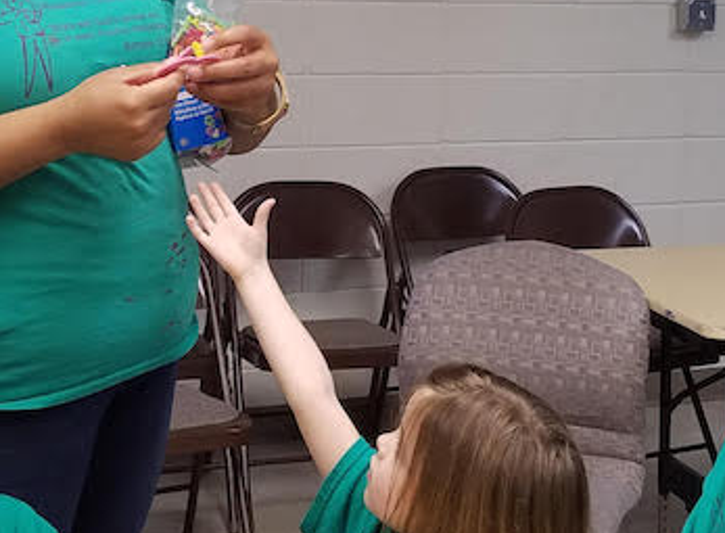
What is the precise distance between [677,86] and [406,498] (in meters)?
3.67

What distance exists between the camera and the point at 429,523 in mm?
1754

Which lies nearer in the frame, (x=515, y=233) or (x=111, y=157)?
(x=111, y=157)

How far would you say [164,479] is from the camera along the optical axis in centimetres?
461

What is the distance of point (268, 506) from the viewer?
441 centimetres

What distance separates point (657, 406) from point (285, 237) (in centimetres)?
143

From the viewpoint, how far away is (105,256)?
178 centimetres

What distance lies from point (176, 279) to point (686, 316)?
1865 millimetres

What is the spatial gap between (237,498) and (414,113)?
1493 mm

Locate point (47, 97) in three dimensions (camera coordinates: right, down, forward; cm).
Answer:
(-33, -18, 172)

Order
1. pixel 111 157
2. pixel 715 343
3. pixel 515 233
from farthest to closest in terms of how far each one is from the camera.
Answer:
pixel 515 233 > pixel 715 343 > pixel 111 157

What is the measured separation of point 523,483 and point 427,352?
1.47 metres

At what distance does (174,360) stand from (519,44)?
3292 millimetres

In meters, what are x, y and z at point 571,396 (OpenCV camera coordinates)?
(0.42, 0.26, 3.23)

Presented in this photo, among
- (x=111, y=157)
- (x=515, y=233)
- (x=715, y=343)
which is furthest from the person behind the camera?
(x=515, y=233)

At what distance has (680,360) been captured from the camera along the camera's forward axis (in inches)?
170

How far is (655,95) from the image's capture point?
5191 millimetres

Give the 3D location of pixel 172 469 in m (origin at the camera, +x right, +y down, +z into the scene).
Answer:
(-0.49, 0.53, 4.31)

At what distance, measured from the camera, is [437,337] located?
3.22 metres

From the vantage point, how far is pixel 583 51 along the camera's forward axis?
16.7 ft

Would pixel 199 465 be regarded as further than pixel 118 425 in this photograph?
Yes

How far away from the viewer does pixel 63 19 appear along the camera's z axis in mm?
1730
